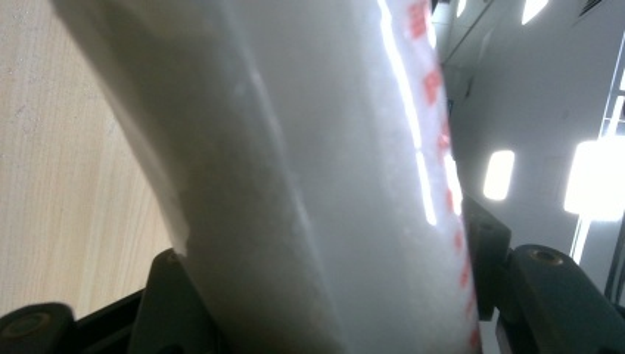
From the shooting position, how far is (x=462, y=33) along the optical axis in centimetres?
268.3

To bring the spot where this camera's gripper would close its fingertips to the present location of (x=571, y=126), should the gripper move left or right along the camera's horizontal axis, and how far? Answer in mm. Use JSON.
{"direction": "right", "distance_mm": 1482}

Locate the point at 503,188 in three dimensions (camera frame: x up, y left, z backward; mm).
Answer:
(-82, -1384, -2305)

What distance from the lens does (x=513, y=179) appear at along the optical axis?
7.296 ft

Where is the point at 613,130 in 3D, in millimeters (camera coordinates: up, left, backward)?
(235, -1537, -1622)

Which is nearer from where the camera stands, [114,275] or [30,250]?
[30,250]

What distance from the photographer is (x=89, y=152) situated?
0.197 metres

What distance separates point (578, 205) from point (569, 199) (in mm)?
60

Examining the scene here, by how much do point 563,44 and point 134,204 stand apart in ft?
8.113

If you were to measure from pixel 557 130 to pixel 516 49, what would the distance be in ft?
2.333

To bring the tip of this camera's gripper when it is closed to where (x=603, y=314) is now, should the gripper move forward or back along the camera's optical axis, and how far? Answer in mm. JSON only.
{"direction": "back", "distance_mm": 58}

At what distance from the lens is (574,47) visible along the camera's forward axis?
1.842 m

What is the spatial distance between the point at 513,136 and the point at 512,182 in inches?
12.74

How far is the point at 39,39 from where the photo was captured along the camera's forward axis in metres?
0.156

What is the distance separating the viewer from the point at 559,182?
73.77 inches

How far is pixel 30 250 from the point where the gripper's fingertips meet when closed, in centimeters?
17.6

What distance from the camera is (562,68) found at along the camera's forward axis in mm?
1906

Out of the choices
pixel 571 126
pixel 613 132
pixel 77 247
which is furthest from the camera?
pixel 571 126

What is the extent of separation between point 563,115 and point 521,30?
73.7cm

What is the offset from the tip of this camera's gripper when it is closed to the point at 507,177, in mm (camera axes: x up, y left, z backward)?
(0, -1385, -2157)

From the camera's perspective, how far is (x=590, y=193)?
5.582ft

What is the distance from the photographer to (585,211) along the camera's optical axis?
1.718 m

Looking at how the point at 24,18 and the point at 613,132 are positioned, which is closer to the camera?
the point at 24,18

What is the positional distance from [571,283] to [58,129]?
0.225 meters

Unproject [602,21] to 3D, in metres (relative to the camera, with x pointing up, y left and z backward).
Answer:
(0.830, -1.550, -1.707)

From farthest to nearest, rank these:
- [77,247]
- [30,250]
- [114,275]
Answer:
[114,275]
[77,247]
[30,250]

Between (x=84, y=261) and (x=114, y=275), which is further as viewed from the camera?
(x=114, y=275)
